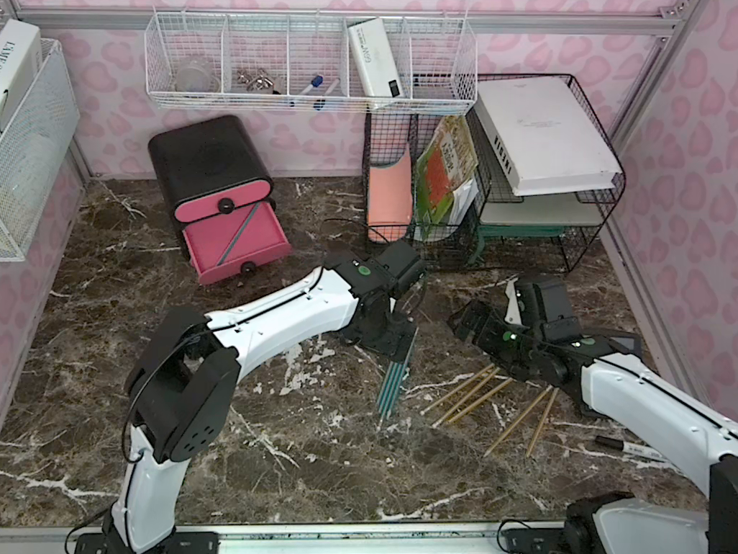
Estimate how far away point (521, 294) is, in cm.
72.0
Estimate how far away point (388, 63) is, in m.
0.94
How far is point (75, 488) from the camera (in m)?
0.82
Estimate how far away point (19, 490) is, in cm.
81.9
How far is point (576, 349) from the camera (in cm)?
63.9
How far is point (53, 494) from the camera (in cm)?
81.4
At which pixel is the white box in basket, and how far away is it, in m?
(377, 66), 0.935 m
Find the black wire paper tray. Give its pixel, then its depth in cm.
(577, 216), 92.3 cm
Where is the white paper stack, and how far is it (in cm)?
(549, 143), 93.7 cm
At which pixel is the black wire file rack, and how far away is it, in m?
(427, 186), 1.110 m
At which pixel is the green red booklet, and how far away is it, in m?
(448, 171), 1.034 m
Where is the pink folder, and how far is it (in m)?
(389, 189), 1.112 m
